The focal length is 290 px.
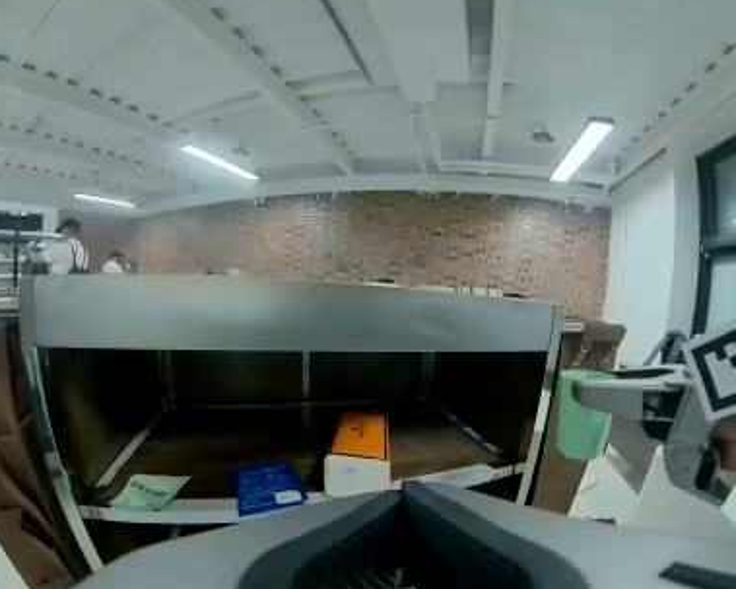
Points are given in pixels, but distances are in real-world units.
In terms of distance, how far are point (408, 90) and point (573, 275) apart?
2.930m

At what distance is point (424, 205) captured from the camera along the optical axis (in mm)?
3853

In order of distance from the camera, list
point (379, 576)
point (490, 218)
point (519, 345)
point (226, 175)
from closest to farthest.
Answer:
point (379, 576) → point (519, 345) → point (490, 218) → point (226, 175)

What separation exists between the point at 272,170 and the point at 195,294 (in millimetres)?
4428

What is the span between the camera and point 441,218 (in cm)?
378.8

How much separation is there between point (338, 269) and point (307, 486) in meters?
3.800

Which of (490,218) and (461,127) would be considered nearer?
(461,127)

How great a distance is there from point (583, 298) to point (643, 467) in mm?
2525

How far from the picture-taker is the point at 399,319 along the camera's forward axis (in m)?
0.346

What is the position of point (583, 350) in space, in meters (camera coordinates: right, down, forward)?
(0.416, 0.097, 0.473)

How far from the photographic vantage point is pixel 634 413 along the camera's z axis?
0.180 metres

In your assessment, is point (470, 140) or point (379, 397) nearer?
point (379, 397)

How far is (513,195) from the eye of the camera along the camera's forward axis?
11.639 feet

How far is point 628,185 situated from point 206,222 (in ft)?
19.916

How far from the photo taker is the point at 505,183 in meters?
3.484

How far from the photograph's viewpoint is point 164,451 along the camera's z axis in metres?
0.431

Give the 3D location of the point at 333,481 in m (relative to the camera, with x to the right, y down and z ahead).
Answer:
(-0.054, 0.258, 0.359)

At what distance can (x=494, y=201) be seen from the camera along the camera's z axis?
3.615 meters

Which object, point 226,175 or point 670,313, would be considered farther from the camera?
point 226,175

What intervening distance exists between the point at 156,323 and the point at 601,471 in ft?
8.156

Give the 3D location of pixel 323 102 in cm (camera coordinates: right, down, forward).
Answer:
(-46.0, -190.6, 273.7)

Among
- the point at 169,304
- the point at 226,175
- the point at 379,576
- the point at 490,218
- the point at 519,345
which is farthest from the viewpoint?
the point at 226,175

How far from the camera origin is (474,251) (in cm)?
365.9
